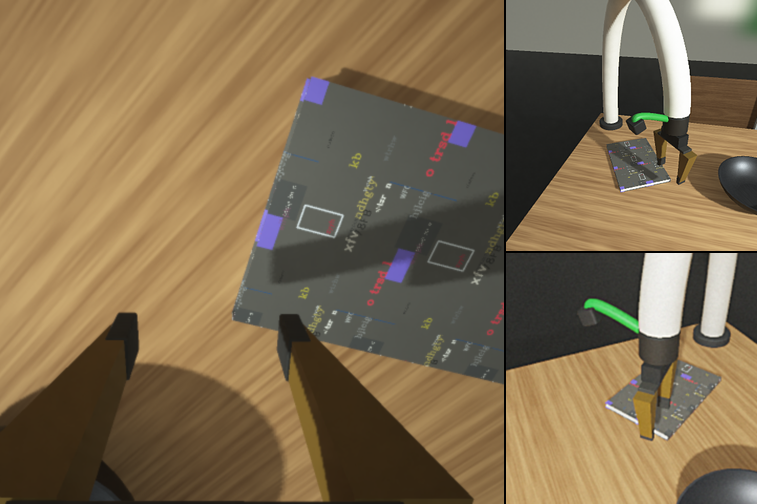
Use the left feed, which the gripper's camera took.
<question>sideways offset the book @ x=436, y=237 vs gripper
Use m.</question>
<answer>Something like 0.127m to the right.</answer>
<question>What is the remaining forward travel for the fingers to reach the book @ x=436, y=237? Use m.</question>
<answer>About 0.041m, forward only.</answer>
